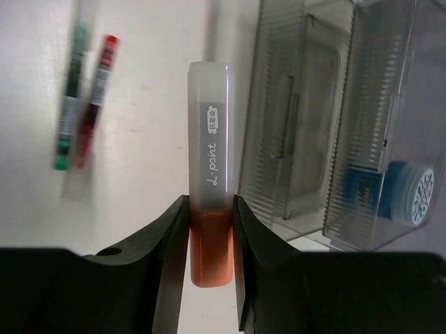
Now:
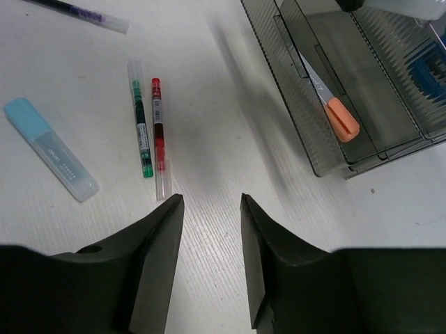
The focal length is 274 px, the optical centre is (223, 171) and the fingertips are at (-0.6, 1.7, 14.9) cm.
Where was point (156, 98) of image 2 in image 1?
[104, 68]
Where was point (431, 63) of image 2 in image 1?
[362, 186]
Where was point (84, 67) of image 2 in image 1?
out of view
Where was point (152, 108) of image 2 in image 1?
[94, 80]
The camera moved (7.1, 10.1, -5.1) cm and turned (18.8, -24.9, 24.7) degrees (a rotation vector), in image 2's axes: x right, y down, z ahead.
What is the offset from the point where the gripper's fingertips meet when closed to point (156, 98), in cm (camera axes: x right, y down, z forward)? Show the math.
Match in image 1: (104, 68)
Lens distortion: small
With the camera's turn undone = (104, 68) rotated by (-18.8, 24.9, -24.7) degrees = (220, 193)
Parallax in y = 193 − 98 = 95 px
Pixels from centre = 193 − 171 = 22 px
Depth = (focal length × move down − pixels from centre × move ahead) ÷ parallax = (274 × 10.1 − 22 × (-5.1)) ÷ 95 = (2767.4 − (-112.2)) ÷ 95 = 2879.6 ÷ 95 = 30.3 cm
Right of the camera = (x − centre x) × depth ÷ focal length = (156 − 223) × 30.3 ÷ 274 = -7.4 cm
Down from the camera = (y − centre y) × depth ÷ focal length = (98 − 171) × 30.3 ÷ 274 = -8.1 cm
Offset = (right, down, depth) − fingertips = (-7.4, -8.1, 30.3) − (-0.6, 1.7, 14.9) = (-6.8, -9.8, 15.4) cm
Between the fingers? no
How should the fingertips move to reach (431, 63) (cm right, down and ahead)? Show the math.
Match in image 1: (362, 186)
Lens distortion: small
With the camera's turn undone = (362, 186) rotated by (-18.8, 24.9, -24.7) degrees = (593, 181)
Parallax in x = 593 − 431 = 162 px
Pixels from centre = 593 − 223 = 370 px
Depth = (focal length × move right − pixels from centre × move ahead) ÷ parallax = (274 × 7.1 − 370 × (-5.1)) ÷ 162 = (1945.4 − (-1887)) ÷ 162 = 3832.4 ÷ 162 = 23.7 cm
Right of the camera ≈ 18.2 cm
Down from the camera ≈ -9.5 cm
Offset = (right, down, depth) − fingertips = (18.2, -9.5, 23.7) − (-0.6, 1.7, 14.9) = (18.8, -11.2, 8.8) cm
Between the fingers? no
